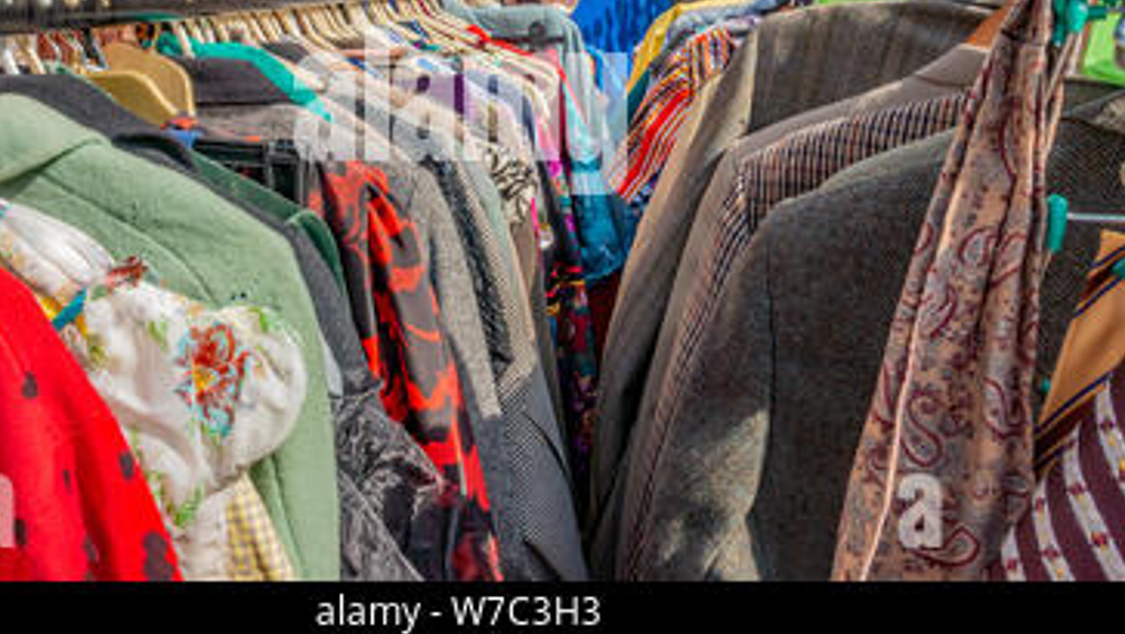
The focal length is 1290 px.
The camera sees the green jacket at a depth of 1108 millimetres.
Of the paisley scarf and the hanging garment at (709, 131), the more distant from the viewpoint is the hanging garment.
